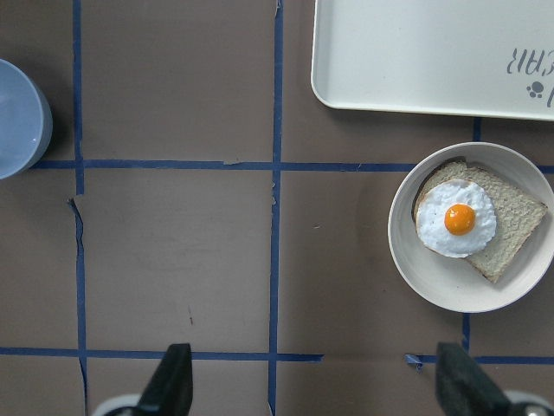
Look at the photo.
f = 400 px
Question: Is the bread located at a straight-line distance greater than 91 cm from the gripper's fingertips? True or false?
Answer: false

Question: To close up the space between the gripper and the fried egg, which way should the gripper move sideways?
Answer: right

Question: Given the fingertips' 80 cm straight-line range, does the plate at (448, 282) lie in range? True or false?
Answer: true

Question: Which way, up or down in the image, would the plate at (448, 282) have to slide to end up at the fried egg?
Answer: up

